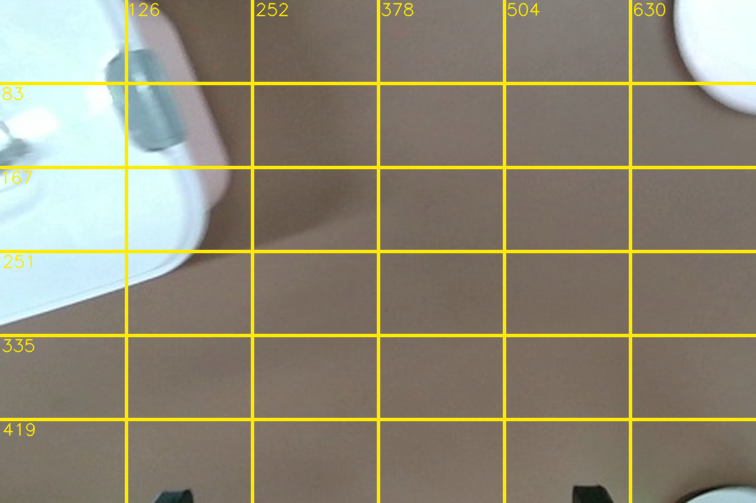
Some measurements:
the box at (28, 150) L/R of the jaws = left
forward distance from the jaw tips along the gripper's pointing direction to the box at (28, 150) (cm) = 30.4
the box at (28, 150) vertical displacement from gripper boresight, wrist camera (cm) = up: 10.9
